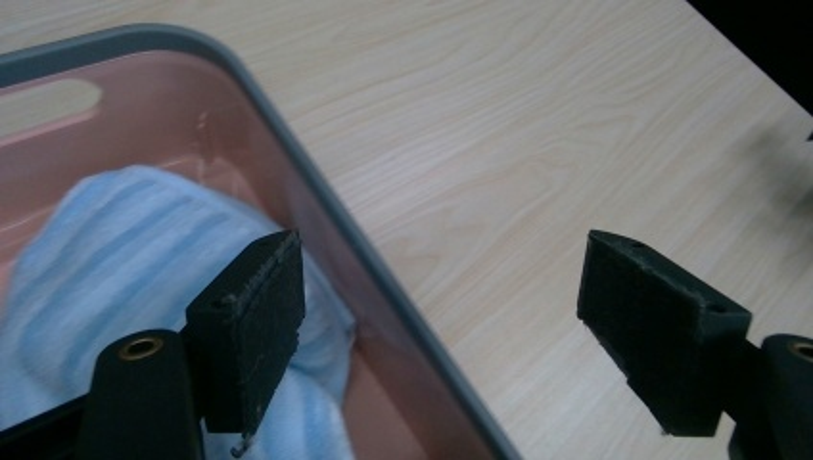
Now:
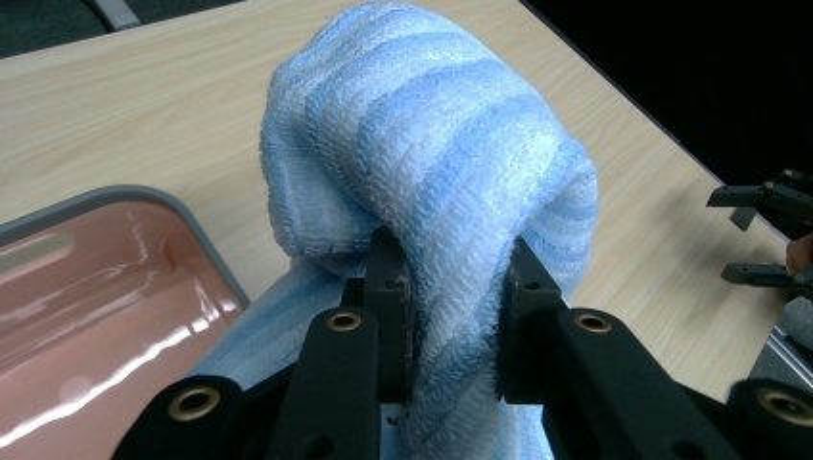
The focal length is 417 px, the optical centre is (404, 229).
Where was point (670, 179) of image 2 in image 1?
[757, 110]
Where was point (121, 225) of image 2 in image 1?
[159, 82]
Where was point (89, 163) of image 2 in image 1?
hidden
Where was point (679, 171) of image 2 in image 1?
[767, 102]
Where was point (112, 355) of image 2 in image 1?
hidden
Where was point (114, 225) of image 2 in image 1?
[150, 81]
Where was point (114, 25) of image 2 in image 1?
out of view
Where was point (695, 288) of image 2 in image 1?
[790, 225]
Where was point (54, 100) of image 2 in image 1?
out of view
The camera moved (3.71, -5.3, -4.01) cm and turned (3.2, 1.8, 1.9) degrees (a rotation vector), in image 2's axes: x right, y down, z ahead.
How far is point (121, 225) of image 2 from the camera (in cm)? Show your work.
Match in image 1: (159, 82)
Lens distortion: small
With the camera's turn undone = (159, 82) rotated by (-3.2, -1.8, -1.9) degrees = (141, 114)
Parallax in y = 114 - 225 = -111 px
Pixels from centre = 114 - 229 = -115 px
Depth = (focal length * move down - pixels from centre * move ahead) / parallax = (417 * (-5.3) - (-115) * (-4.01)) / (-111) = (-2210.1 - 461.15) / (-111) = -2671.25 / (-111) = 24.1 cm
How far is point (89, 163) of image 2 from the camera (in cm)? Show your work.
Match in image 1: hidden, so can't triangulate
Estimated depth ~ 31.6 cm
